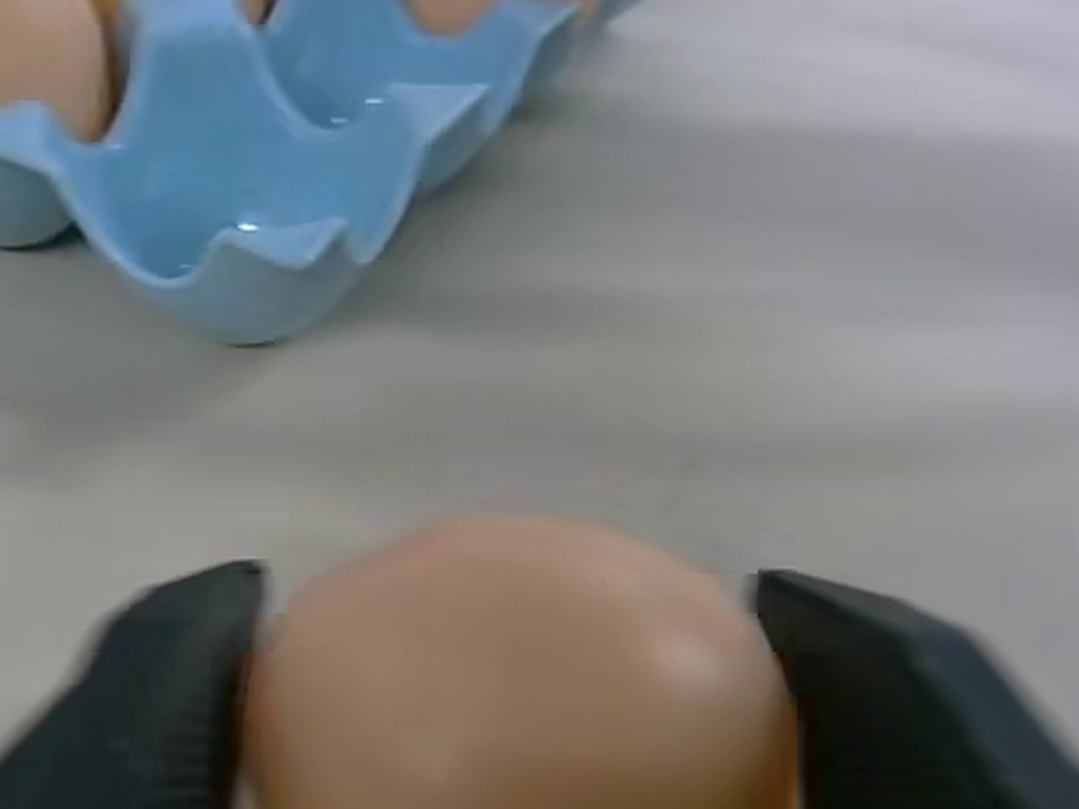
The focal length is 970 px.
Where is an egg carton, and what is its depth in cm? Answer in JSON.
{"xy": [266, 155], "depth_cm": 14.8}
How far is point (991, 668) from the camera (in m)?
0.076
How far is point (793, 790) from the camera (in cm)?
8.5
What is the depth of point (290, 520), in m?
0.120
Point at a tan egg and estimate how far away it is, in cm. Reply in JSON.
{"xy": [523, 736], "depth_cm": 7.6}
